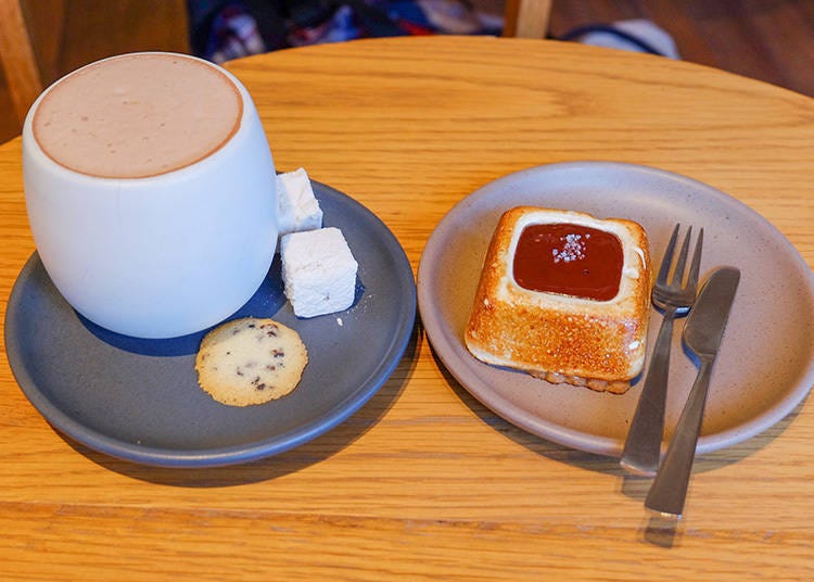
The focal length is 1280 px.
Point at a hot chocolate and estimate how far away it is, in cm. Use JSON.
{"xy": [137, 116], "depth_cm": 50.4}
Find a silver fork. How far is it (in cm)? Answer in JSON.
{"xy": [660, 357], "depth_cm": 54.0}
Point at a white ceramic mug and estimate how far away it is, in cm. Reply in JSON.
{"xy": [155, 225], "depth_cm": 49.0}
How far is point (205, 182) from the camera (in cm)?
49.1
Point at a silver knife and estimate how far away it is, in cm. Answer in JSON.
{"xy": [692, 413], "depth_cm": 51.2}
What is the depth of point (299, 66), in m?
0.710
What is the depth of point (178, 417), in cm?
51.4
